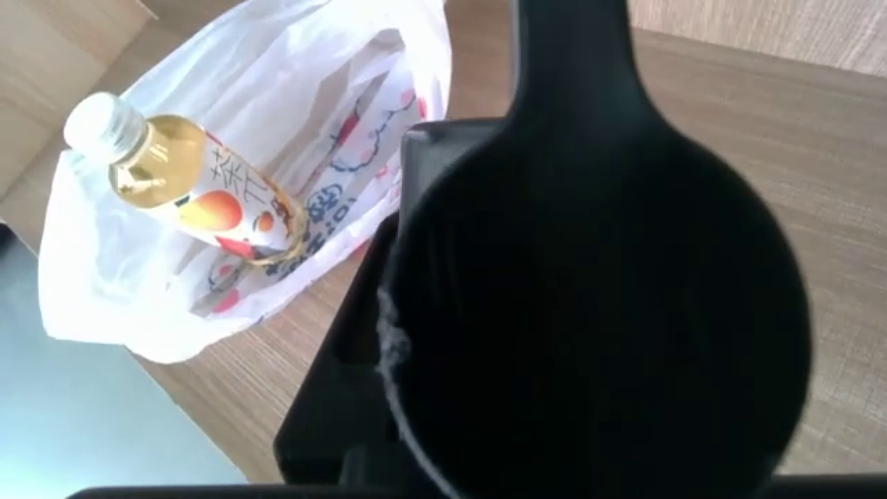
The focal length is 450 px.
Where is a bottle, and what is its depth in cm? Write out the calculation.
Pixel: (176, 173)
Edge pixels: (69, 117), (302, 233)
Apparent size = √((302 - 69)² + (233 - 117)²) = 260 px
Real size ≈ 18.1 cm
Depth = focal length · real size / apparent size = 450 · 18.1 / 260 = 31.3 cm
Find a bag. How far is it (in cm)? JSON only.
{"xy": [306, 78], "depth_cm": 42.4}
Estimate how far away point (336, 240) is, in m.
0.35
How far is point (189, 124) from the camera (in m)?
0.30
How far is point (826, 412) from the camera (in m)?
0.26
